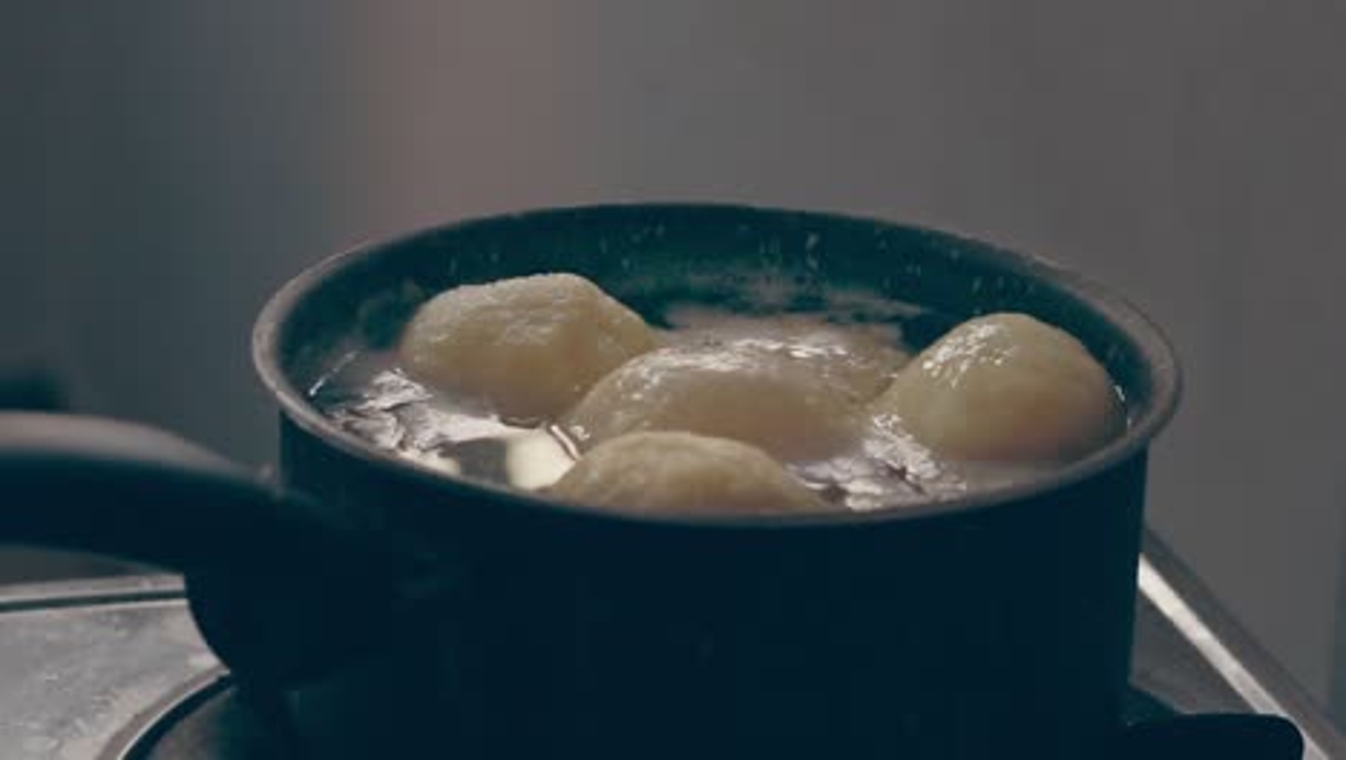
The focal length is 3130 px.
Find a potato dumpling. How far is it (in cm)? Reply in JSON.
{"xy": [720, 401], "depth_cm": 60.4}
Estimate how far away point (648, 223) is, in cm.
68.0
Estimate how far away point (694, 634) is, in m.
0.531
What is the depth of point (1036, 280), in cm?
65.7
